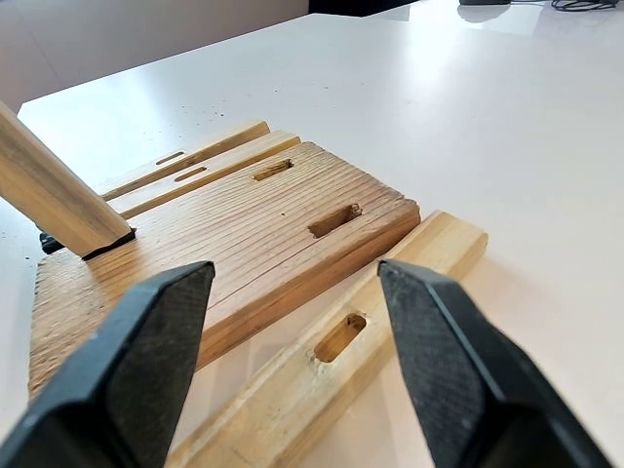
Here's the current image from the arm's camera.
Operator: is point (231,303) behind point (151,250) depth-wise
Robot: Nope.
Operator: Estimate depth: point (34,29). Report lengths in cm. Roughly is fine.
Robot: The z-distance from the camera to point (34,29) is 96 centimeters.
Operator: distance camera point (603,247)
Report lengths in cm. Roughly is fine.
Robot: The camera is separated from point (603,247) by 17 centimeters.
